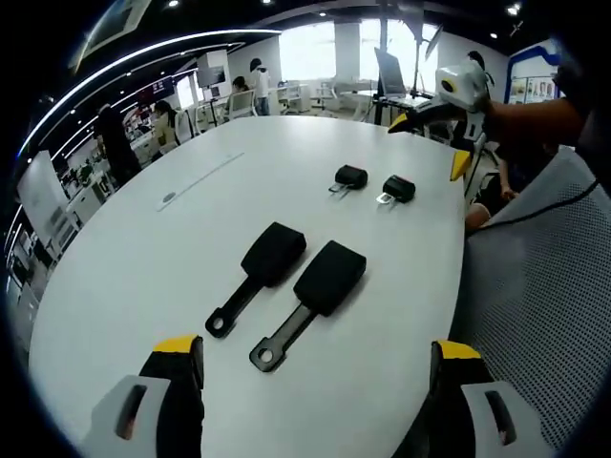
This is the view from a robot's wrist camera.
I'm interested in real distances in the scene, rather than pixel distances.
Estimate the distance that separates pixel (422, 307) and pixel (418, 281).
Answer:
34 mm.
What's the z-distance of pixel (303, 76) from the camera?
Answer:
3146 mm.
What's the distance from my viewpoint to pixel (273, 260)?
Answer:
219 mm.
Which is at less depth: pixel (347, 115) or pixel (422, 307)?
Answer:
Pixel (422, 307).
